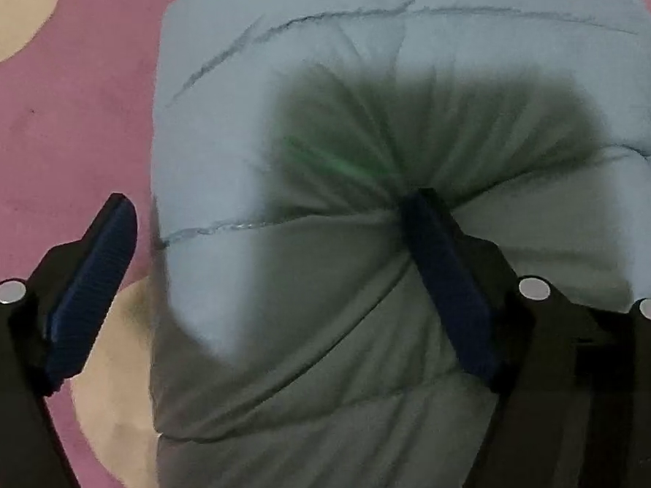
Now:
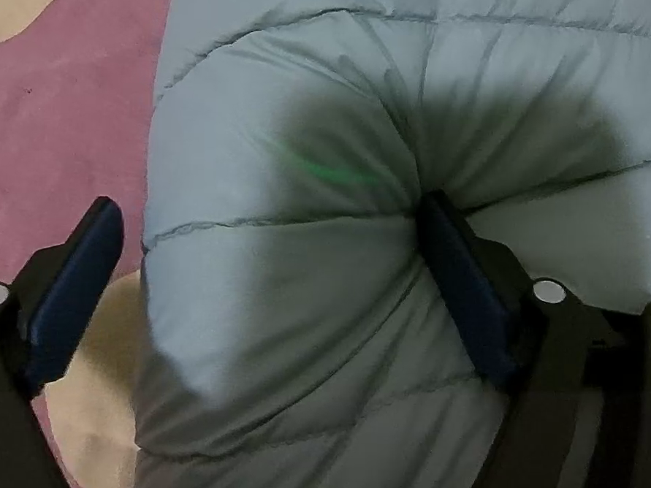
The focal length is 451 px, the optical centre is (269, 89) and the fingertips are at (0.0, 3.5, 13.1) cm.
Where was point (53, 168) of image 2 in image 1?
[63, 185]
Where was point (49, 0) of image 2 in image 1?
[43, 19]
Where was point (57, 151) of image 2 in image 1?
[66, 169]
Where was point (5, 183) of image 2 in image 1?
[18, 200]
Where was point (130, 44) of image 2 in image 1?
[127, 65]
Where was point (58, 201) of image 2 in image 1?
[70, 215]
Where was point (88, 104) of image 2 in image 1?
[92, 122]
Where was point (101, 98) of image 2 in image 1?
[104, 117]
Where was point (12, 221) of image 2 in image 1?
[29, 236]
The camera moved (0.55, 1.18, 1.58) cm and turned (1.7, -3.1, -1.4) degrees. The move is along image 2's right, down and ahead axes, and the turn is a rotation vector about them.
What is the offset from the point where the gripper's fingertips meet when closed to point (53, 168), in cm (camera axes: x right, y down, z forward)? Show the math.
Same point in image 1: (63, 185)
Lens distortion: noticeable, but triangulation still works here
Corrected for the turn = (63, 185) rotated by (-1.7, 3.1, 1.4) degrees = (88, 192)
Shift in x = 88 - 53 = 35 px
Pixels from centre = 88 - 269 = -181 px
Depth = (focal length · move right - pixels from centre · move ahead) / shift = (451 · 0.55 - (-181) · 1.58) / 35 = (248.05 - (-285.98)) / 35 = 534.03 / 35 = 15.3 cm
Right of the camera ≈ -8.1 cm
Down from the camera ≈ 3.0 cm
Offset = (right, down, depth) - fingertips = (-8.1, 3.0, 15.3) - (0.0, 3.5, 13.1) = (-8.1, -0.5, 2.2) cm
Between the fingers? no
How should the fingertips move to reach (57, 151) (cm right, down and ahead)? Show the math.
Same point in image 1: (66, 169)
Lens distortion: noticeable, but triangulation still works here
Corrected for the turn = (66, 169) rotated by (-1.7, 3.1, 1.4) degrees = (92, 176)
Shift in x = 92 - 57 = 35 px
Pixels from centre = 92 - 269 = -177 px
Depth = (focal length · move right - pixels from centre · move ahead) / shift = (451 · 0.55 - (-177) · 1.58) / 35 = (248.05 - (-279.66)) / 35 = 527.71 / 35 = 15.1 cm
Right of the camera ≈ -7.8 cm
Down from the camera ≈ 2.3 cm
Offset = (right, down, depth) - fingertips = (-7.8, 2.3, 15.1) - (0.0, 3.5, 13.1) = (-7.8, -1.2, 2.0) cm
Between the fingers? no
